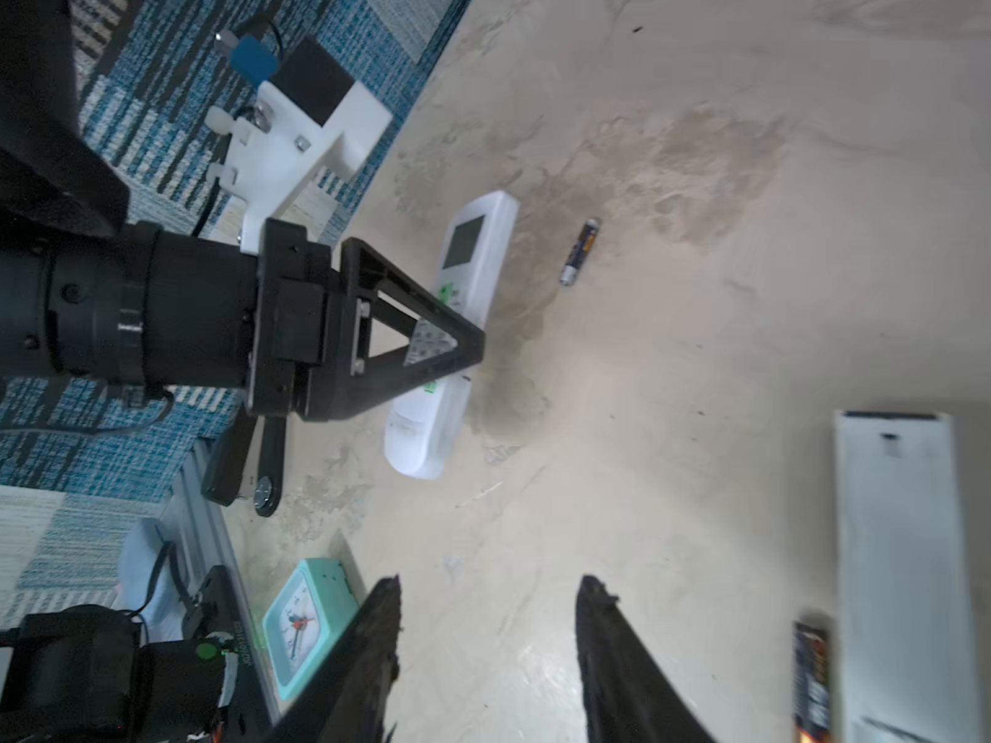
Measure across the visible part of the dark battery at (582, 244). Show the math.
True span ~ 4.6 cm
Edge pixels: (563, 284), (596, 219)
Span in pixels = sqrt((596 - 563)**2 + (284 - 219)**2) = 73 px
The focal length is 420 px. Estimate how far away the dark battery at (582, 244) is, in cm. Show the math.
Distance from the camera = focal length * true span / span in pixels = 420 * 4.6 / 73 = 26.5 cm
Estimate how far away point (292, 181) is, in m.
0.173
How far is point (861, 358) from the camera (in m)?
0.174
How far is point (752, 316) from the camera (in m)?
0.205
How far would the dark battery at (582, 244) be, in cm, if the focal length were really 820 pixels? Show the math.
Distance from the camera = focal length * true span / span in pixels = 820 * 4.6 / 73 = 51.7 cm
